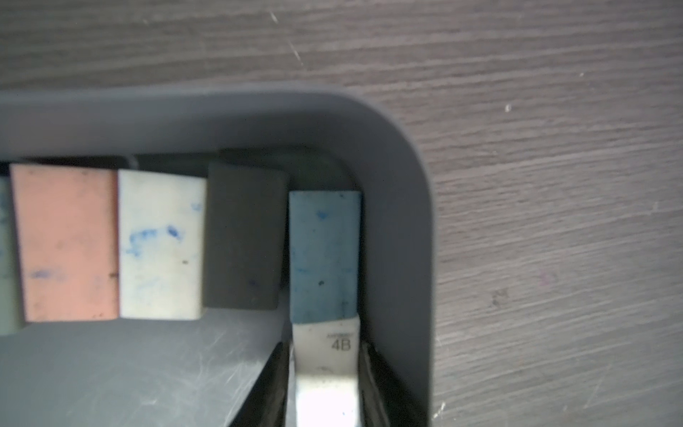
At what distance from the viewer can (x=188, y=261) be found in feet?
0.25

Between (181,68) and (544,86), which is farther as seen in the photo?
(544,86)

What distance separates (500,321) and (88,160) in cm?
17.6

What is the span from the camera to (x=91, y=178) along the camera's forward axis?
69 millimetres

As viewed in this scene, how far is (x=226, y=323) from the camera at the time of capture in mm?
91

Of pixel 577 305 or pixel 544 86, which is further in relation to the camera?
pixel 577 305

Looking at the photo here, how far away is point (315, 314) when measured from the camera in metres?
0.09

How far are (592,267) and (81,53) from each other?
0.716 ft

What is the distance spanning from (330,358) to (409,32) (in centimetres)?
11.4

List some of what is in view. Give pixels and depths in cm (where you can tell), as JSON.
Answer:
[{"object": "blue eraser", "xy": [324, 255], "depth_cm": 8.8}, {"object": "dark grey storage box", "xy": [406, 184]}, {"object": "white eraser", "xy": [326, 356], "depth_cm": 8.8}]

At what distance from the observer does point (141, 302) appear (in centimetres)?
7.4

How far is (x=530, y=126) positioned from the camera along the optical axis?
0.10 meters

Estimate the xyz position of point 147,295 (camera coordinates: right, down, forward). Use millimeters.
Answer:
(-63, 25, 74)

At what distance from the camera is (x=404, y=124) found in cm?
9.3

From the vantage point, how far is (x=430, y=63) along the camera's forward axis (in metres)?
0.09

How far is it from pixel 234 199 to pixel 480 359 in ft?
0.42

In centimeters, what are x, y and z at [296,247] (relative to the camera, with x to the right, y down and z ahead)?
(-1.6, 1.1, 8.5)

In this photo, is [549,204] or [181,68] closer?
[181,68]
